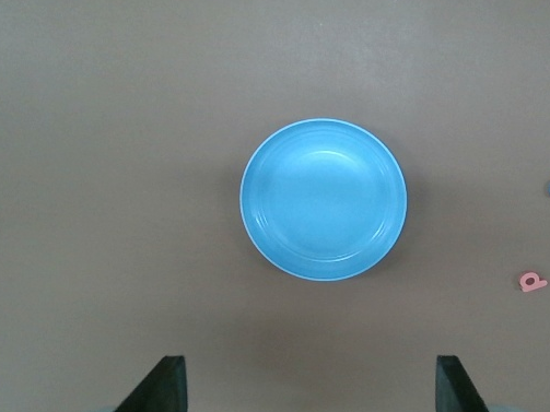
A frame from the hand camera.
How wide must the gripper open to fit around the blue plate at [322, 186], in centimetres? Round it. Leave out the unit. 20
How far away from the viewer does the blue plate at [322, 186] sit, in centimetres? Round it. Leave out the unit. 52
